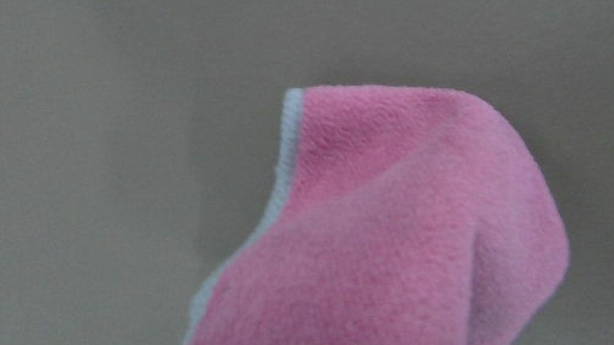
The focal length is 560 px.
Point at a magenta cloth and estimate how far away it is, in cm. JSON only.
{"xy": [414, 247], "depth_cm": 13.7}
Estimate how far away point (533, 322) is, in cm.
18.8
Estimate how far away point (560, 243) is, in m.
0.16
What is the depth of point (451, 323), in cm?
13.3
